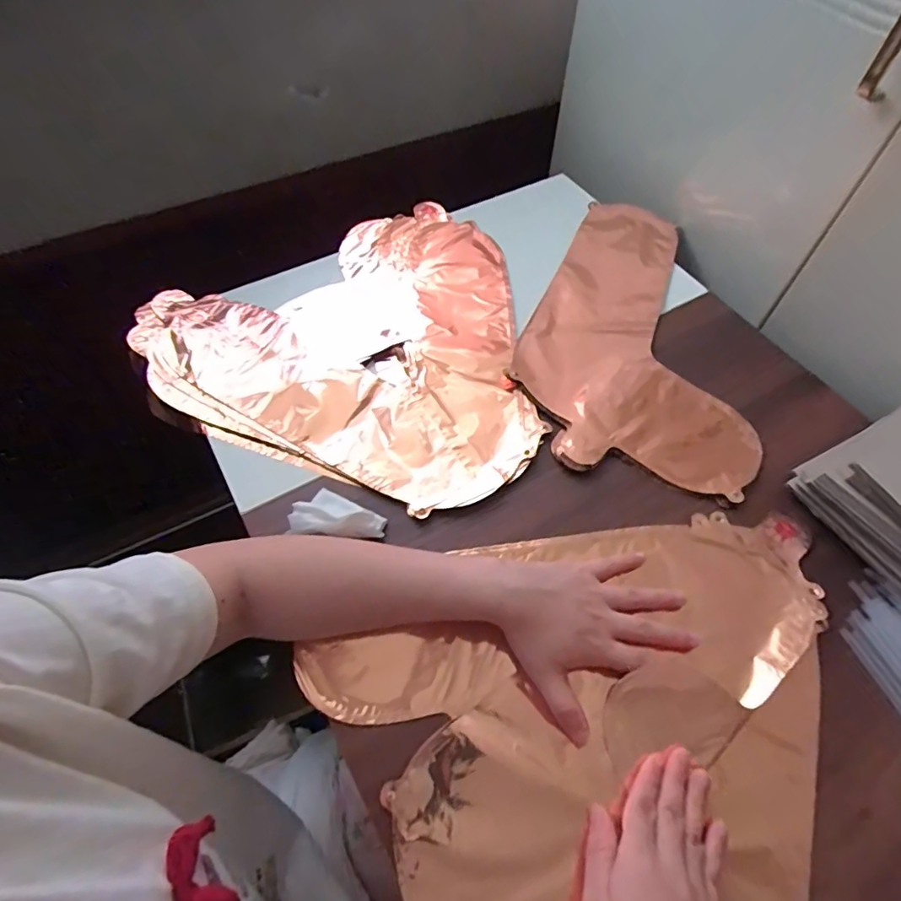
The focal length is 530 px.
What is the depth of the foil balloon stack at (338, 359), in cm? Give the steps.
Opposite edges: (150, 391), (507, 265)
Actual size ≈ 39.7 cm
Apparent size = √((507 - 150)² + (391 - 265)²) = 379 px
Depth = focal length × actual size / apparent size = 530 × 39.7 / 379 = 55.5 cm
